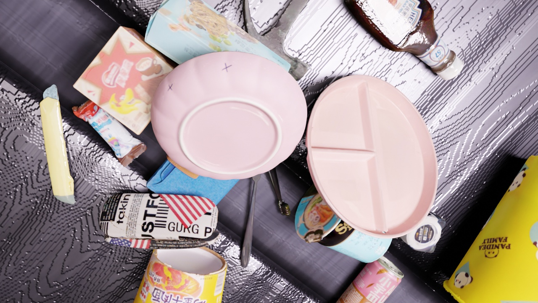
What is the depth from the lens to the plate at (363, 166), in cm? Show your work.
Edge pixels: (371, 76), (371, 235)
Real size parallel to the image plane ≈ 22.2 cm
Apparent size = 235 − 76 = 159 px
Focal length ≈ 390 px
Depth = focal length × real size ÷ apparent size = 390 × 22.2 ÷ 159 = 54.5 cm
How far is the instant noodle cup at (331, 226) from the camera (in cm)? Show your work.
Edge pixels: (300, 199), (383, 255)
Real size parallel to the image plane ≈ 15.2 cm
Apparent size = √((383 − 300)² + (255 − 199)²) = 100 px
Depth = focal length × real size ÷ apparent size = 390 × 15.2 ÷ 100 = 59.3 cm
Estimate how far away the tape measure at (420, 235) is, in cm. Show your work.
Edge pixels: (411, 247), (444, 219)
Real size parallel to the image plane ≈ 7.3 cm
Apparent size = √((444 − 411)² + (247 − 219)²) = 43 px
Depth = focal length × real size ÷ apparent size = 390 × 7.3 ÷ 43 = 66.2 cm
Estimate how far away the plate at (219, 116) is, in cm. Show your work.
Edge pixels: (151, 115), (306, 115)
Real size parallel to the image plane ≈ 18.8 cm
Apparent size = 306 − 151 = 155 px
Depth = focal length × real size ÷ apparent size = 390 × 18.8 ÷ 155 = 47.3 cm
